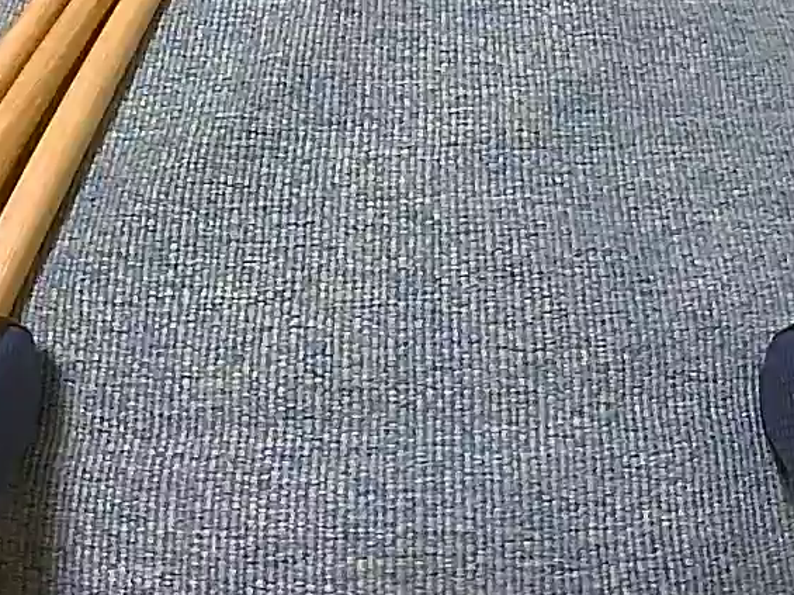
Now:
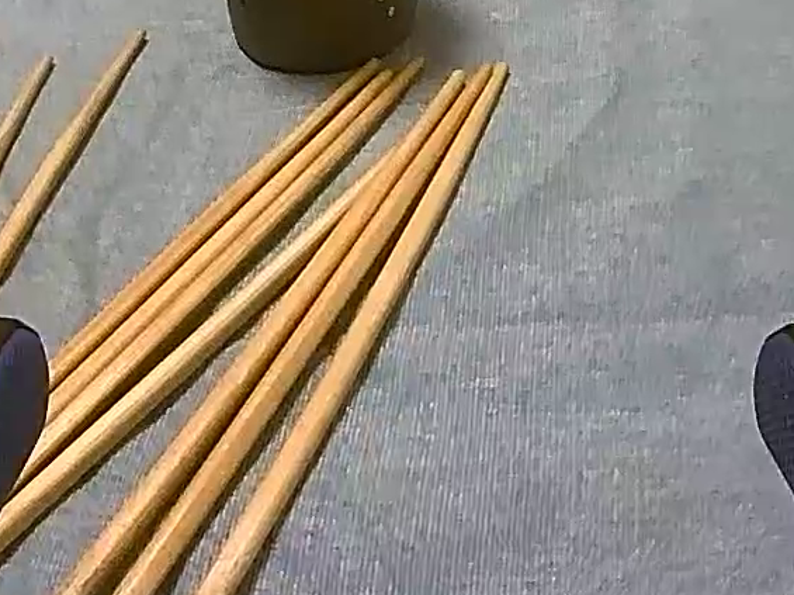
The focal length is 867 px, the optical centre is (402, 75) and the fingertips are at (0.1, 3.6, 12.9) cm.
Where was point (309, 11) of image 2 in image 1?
out of view
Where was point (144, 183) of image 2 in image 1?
out of view
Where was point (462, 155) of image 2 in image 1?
[124, 40]
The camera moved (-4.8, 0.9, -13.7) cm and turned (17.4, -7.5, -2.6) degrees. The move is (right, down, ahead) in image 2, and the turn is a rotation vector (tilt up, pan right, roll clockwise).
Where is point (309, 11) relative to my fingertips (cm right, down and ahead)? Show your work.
Same point in image 1: out of view, so can't triangulate
Depth by eye: about 30.7 cm
Right of the camera = (x - centre x) * depth / focal length = (309 - 402) * 30.7 / 867 = -3.3 cm
Down from the camera = (y - centre y) * depth / focal length = (11 - 75) * 30.7 / 867 = -2.3 cm
Offset = (right, down, depth) - fingertips = (-3.3, -2.3, 30.7) - (0.1, 3.6, 12.9) = (-3.4, -5.9, 17.8) cm
Would the fingertips close on that exact spot? no
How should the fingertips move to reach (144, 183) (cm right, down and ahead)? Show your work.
Same point in image 1: out of view, so can't triangulate
Depth by eye: about 28.2 cm
Right of the camera: about -8.7 cm
Down from the camera: about 3.6 cm
Offset = (right, down, depth) - fingertips = (-8.7, 3.6, 28.2) - (0.1, 3.6, 12.9) = (-8.8, 0.0, 15.3) cm
Would the fingertips close on that exact spot? no
